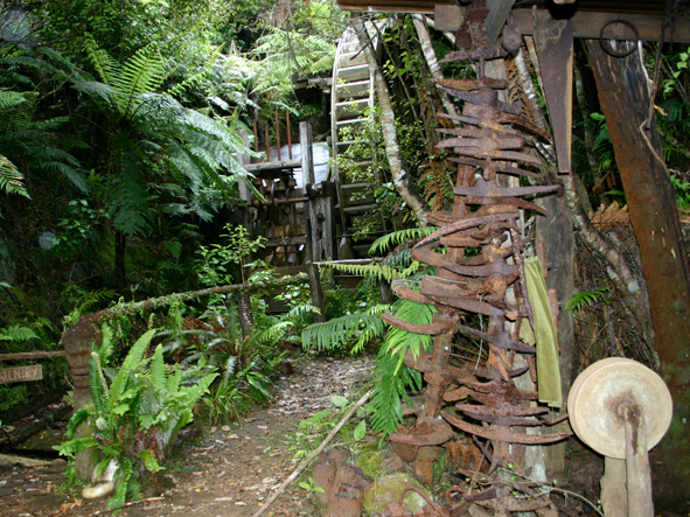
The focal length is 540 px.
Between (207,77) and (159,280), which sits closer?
(159,280)

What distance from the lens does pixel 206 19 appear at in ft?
25.2

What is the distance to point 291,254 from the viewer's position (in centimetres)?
1051

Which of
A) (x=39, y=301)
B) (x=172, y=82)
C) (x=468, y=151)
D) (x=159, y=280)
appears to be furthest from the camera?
(x=172, y=82)

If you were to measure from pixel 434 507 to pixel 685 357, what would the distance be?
5.50ft

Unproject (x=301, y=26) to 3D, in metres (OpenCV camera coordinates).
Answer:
(-0.96, -5.14, 11.94)

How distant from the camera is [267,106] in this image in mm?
12239

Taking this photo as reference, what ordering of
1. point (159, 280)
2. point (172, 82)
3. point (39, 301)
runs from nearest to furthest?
point (39, 301) → point (159, 280) → point (172, 82)

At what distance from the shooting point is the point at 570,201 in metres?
3.23

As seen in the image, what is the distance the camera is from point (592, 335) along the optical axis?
11.3 feet

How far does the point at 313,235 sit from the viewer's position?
9.95 m

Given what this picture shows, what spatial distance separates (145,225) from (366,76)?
6395 mm

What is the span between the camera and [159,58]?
6.40 meters

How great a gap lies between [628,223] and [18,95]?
13.4 ft

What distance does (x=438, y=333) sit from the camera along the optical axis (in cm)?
275

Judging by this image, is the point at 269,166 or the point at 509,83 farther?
the point at 269,166

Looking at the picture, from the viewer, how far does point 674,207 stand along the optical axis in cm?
317

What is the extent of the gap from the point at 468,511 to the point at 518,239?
142 cm

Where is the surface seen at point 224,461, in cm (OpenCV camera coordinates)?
(-92, 155, 406)

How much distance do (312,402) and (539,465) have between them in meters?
2.84

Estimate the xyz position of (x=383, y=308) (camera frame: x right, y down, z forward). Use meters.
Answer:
(0.35, 0.46, 4.95)

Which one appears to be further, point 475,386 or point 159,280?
point 159,280

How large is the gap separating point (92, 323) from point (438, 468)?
260 centimetres
